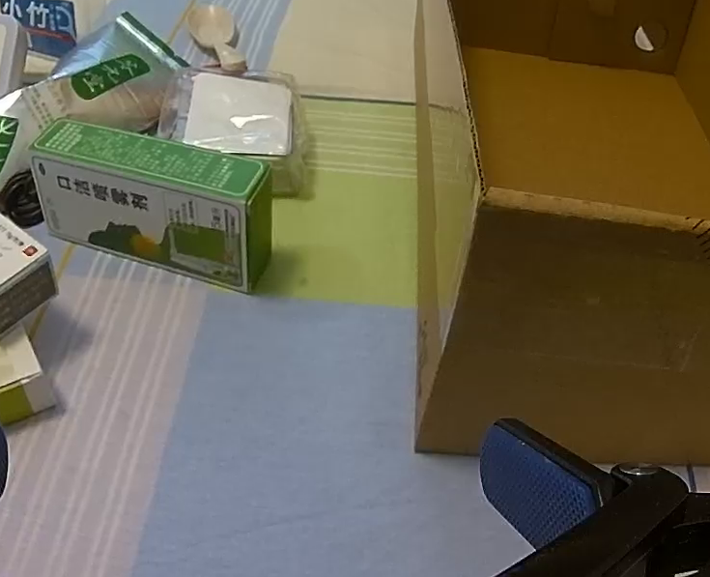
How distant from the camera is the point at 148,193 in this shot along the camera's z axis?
12.18 inches

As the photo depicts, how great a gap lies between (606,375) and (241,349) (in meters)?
0.156

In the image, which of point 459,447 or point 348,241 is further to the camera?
point 348,241

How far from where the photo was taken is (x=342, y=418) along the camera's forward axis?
11.62 inches

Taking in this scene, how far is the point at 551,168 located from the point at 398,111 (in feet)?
0.340

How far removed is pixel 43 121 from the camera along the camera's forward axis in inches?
14.28

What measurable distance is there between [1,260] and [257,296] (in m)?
0.120

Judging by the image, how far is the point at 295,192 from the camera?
388mm

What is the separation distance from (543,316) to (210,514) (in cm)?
14.0

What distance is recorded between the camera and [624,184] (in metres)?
0.417

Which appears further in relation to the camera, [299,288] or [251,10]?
[251,10]

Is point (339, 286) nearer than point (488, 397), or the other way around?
point (488, 397)

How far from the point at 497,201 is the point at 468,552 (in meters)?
0.139

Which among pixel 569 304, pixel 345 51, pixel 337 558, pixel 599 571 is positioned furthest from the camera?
pixel 345 51

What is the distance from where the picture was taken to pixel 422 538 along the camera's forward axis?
0.856ft

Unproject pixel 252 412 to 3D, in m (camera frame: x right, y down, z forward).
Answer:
(-0.041, 0.051, 0.292)

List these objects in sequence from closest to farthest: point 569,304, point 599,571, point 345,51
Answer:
point 599,571 < point 569,304 < point 345,51

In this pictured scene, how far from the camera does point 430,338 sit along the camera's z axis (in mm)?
274

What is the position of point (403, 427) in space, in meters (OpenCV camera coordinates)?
(0.021, 0.057, 0.295)

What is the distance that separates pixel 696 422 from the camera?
0.260 metres

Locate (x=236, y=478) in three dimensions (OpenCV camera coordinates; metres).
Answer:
(-0.044, 0.074, 0.271)

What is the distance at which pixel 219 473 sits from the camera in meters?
0.272

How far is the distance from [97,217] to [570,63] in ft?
1.181
